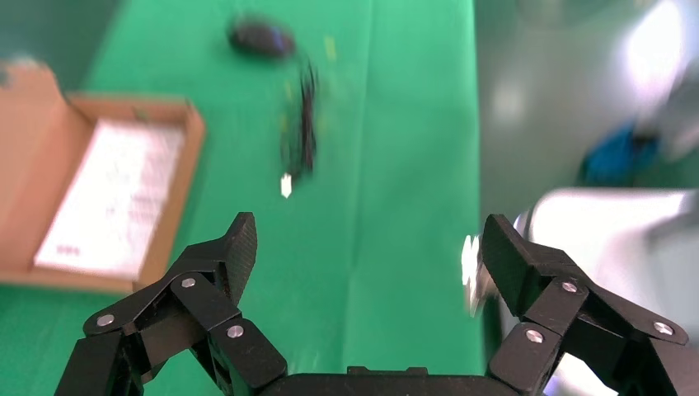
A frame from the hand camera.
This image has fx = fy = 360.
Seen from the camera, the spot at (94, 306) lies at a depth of 397 millimetres.
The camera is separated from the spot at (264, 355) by 79 millimetres.
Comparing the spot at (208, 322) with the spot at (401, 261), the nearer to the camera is the spot at (208, 322).
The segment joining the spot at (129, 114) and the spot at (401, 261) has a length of 399 millimetres.
